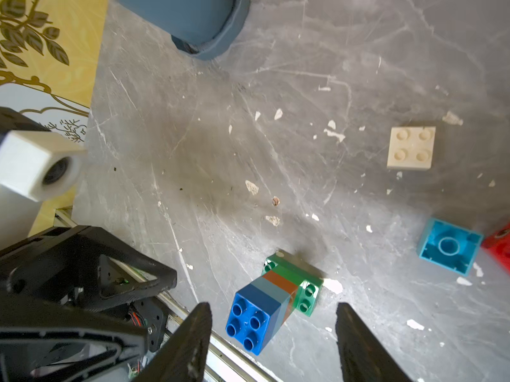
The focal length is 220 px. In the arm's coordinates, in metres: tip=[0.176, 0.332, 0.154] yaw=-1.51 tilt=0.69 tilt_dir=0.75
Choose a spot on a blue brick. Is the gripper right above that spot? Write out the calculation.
Blue brick: at (450, 244)
Where the gripper would land: (335, 252)
Error right in the picture ~ 0.091 m
Error up in the picture ~ 0.017 m
Picture right, in the arm's axes = (cos(yaw), sin(yaw)) = (cos(-1.51), sin(-1.51)) = (0.061, -0.998)
Picture up, in the arm's axes = (-sin(yaw), cos(yaw)) = (0.998, 0.061)
Move = error right * picture right + error up * picture up = 0.091 * (0.061, -0.998) + 0.017 * (0.998, 0.061) = (0.023, -0.090) m
New position = tip + move = (0.176, 0.332) + (0.023, -0.090) = (0.199, 0.242) m
Distance to move = sqrt(0.023**2 + (-0.090)**2) = 0.093 m
Lined up (within 0.02 m)? 0.093 >= 0.02, so no
